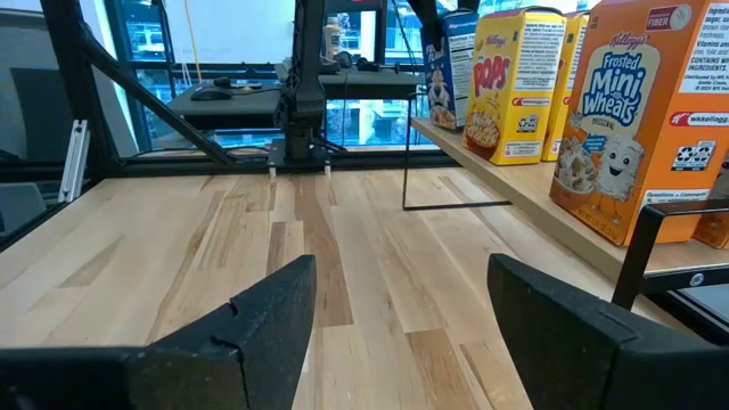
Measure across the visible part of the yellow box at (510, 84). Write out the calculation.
Physical size ≈ 7.5 cm
Opposite edges: (471, 79), (552, 90)
Apparent size = √((552 − 471)² + (90 − 79)²) = 82 px
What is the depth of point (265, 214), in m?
0.563
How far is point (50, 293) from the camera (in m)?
0.378
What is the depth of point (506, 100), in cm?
30.4
